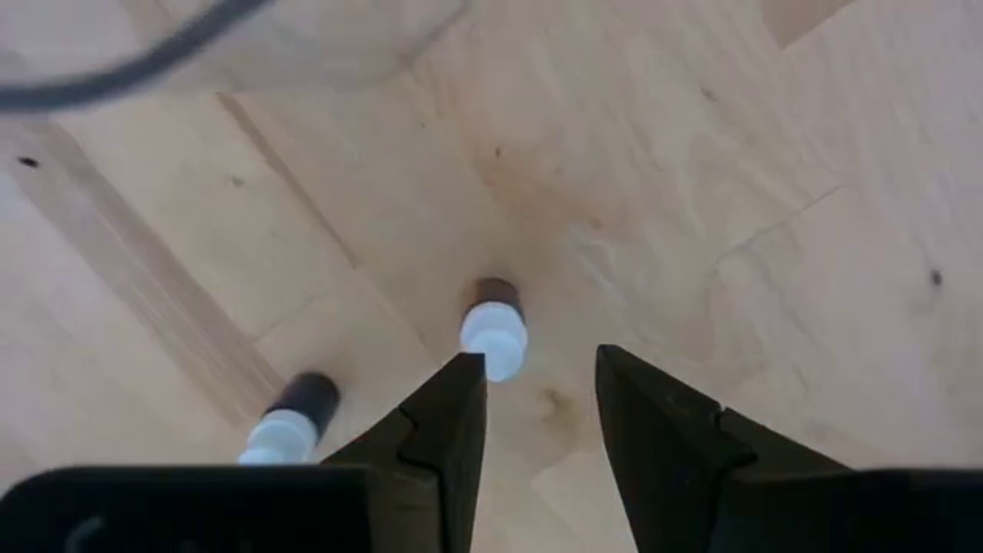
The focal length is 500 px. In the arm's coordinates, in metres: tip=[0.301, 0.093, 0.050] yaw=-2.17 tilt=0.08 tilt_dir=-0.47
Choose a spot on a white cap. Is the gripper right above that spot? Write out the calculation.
White cap: at (493, 327)
Where the gripper would land: (526, 288)
Offset right in the image ≈ -0.011 m
Offset up in the image ≈ -0.005 m
Image right, in the arm's axes = (cos(yaw), sin(yaw)) = (cos(-2.17), sin(-2.17)) = (-0.564, -0.826)
Image up, in the arm's axes = (-sin(yaw), cos(yaw)) = (0.826, -0.564)
Move = offset right × image right + offset up × image up = -0.011 × (-0.564, -0.826) + (-0.005) × (0.826, -0.564) = (0.002, 0.012) m
Goal = tip + move = (0.301, 0.093) + (0.002, 0.012) = (0.303, 0.105) m
Length of the move = √(0.002² + 0.012²) = 0.012 m
Lined up (within 0.02 m)? 0.012 < 0.02, so yes
